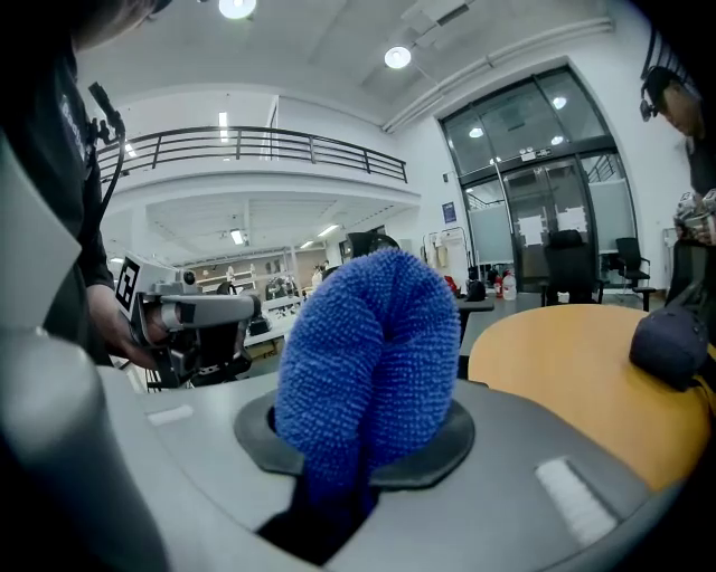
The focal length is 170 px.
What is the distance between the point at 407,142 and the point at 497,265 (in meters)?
3.83

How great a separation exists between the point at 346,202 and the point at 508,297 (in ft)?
12.64

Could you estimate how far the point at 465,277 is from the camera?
332.7 cm

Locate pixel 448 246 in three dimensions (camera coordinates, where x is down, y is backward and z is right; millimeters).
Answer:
(-739, -3553, 2028)

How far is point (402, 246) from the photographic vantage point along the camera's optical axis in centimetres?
419.7

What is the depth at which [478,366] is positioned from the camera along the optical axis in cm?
39.9

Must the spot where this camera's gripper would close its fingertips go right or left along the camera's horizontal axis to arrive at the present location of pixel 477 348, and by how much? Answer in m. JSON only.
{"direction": "right", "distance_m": 0.413}

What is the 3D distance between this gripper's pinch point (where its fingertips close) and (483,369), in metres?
0.50

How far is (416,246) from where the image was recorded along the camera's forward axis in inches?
169.23

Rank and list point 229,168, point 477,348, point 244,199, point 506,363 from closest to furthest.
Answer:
point 506,363, point 477,348, point 229,168, point 244,199

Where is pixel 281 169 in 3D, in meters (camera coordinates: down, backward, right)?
(-1.562, -2.038, -1.102)

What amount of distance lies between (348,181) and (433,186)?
213.9 cm

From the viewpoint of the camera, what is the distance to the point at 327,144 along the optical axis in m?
2.74

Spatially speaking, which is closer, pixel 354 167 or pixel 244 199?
pixel 244 199

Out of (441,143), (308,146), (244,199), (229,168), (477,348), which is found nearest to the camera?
(477,348)

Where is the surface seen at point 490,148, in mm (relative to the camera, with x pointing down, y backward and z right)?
(-2795, -2500, 2808)

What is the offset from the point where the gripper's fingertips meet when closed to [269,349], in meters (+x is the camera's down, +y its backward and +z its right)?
(0.975, -2.085, -1.301)

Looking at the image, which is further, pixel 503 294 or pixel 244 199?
pixel 503 294

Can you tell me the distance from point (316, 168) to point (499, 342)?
2.97 m

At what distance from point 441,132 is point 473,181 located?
1.47m

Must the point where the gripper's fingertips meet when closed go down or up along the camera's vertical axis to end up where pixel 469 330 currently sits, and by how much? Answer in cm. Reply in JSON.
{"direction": "down", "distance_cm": 64.1}

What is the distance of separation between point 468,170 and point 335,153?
2968 mm

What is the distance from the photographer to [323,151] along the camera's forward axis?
271.1 centimetres

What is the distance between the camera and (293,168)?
214.6 cm

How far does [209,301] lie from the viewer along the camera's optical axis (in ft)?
0.41

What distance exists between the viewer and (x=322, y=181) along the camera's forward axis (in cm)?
250.3

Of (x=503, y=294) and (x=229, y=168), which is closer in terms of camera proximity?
(x=229, y=168)
